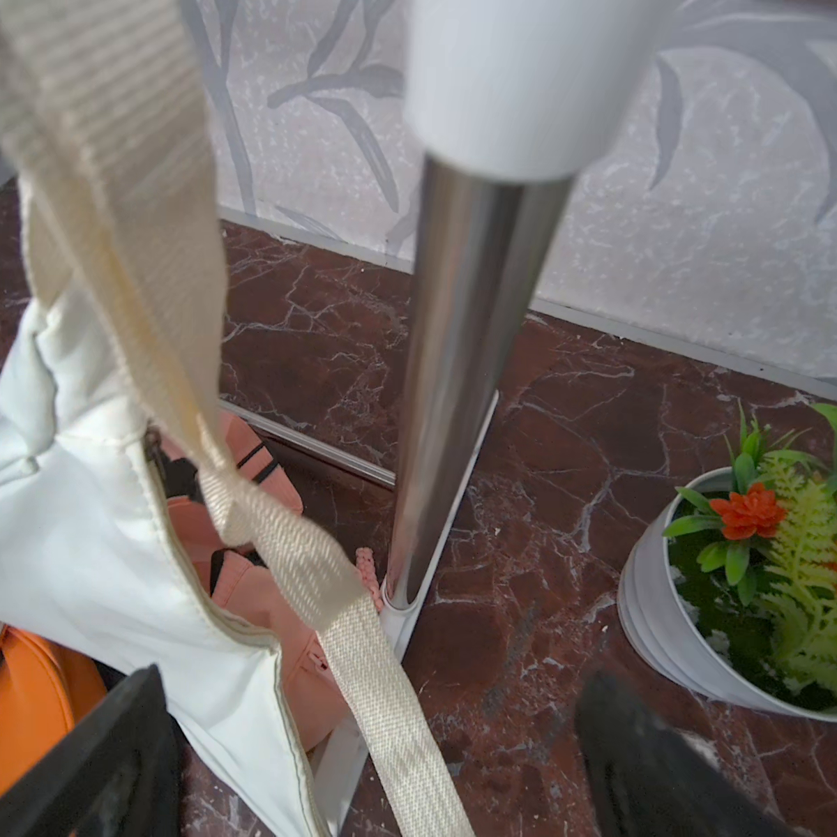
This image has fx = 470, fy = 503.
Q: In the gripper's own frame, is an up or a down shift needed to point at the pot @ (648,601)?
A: Down.
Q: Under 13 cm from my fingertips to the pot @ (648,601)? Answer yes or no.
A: No.
